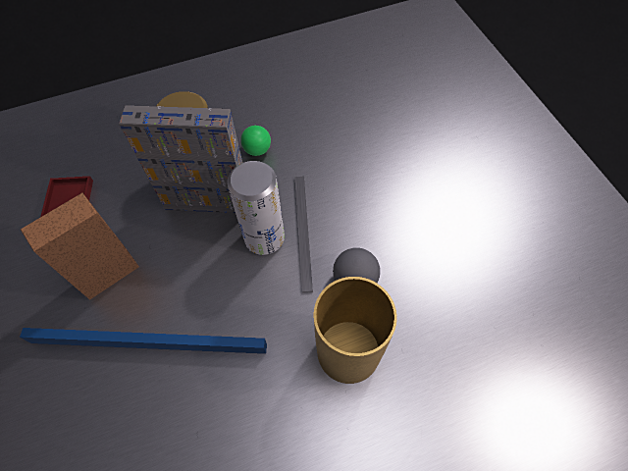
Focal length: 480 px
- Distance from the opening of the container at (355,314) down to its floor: 122 millimetres
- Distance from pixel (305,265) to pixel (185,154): 197 millimetres
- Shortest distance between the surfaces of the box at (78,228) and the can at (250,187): 137 millimetres
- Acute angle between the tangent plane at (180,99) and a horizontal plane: 0°
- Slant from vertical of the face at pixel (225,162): 0°
